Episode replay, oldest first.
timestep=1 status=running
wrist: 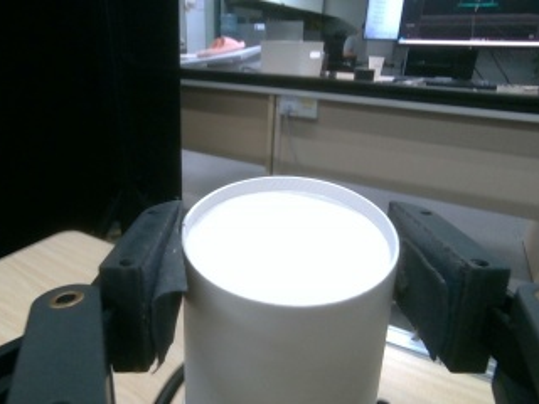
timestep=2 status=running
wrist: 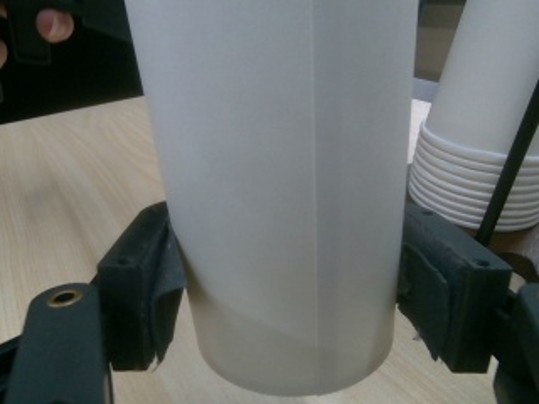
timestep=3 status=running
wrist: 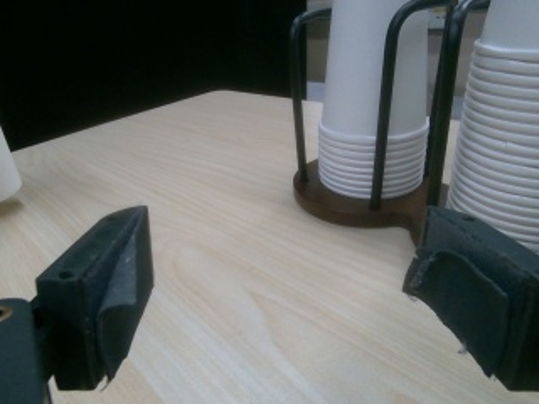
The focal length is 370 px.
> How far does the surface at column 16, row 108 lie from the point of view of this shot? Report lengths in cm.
103.7 cm
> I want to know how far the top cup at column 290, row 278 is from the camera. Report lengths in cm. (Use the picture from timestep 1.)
7.8 cm
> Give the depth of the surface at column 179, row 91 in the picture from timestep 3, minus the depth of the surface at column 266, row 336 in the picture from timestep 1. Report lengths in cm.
134.9 cm
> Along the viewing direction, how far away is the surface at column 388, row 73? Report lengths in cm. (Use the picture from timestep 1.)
172.5 cm
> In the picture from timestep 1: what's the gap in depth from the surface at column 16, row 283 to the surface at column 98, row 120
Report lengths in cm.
93.7 cm
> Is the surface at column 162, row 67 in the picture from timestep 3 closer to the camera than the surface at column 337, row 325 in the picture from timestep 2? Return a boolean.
False
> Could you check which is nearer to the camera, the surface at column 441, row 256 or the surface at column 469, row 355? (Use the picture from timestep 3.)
The surface at column 441, row 256
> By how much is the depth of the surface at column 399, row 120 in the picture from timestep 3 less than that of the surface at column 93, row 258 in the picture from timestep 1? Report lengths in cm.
21.6 cm
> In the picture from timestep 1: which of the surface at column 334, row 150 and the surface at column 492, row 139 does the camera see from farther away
The surface at column 334, row 150
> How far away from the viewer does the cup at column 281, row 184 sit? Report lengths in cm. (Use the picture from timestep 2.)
5.6 cm
